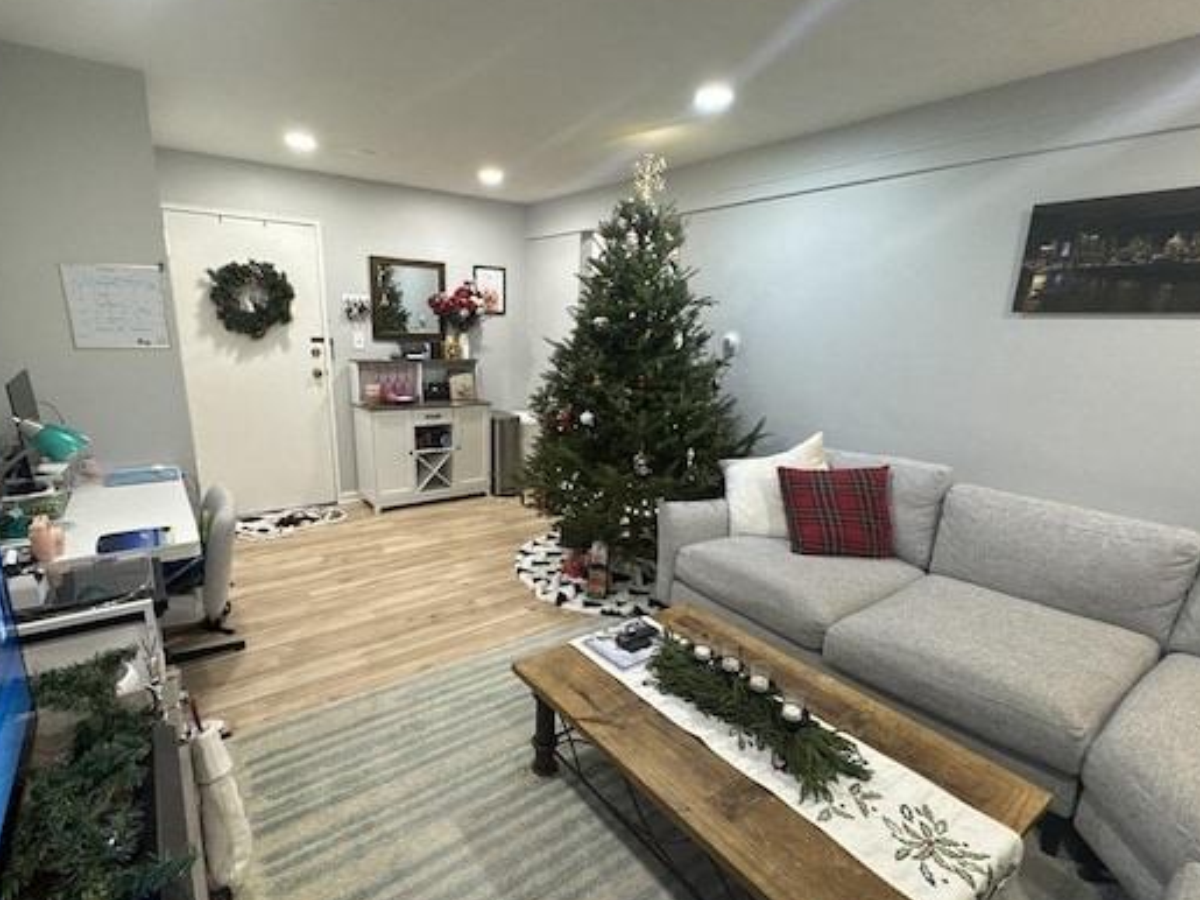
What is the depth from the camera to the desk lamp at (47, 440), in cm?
223.6
